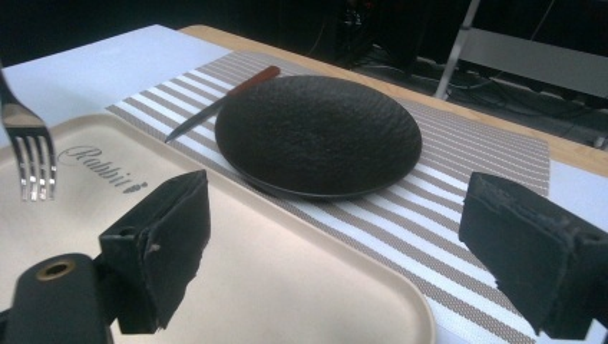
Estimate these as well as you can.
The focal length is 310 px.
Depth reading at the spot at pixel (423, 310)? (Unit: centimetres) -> 19.5 cm.
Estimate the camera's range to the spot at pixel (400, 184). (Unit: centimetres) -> 29.5 cm.
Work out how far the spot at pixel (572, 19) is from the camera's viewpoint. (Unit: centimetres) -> 141.6 cm.
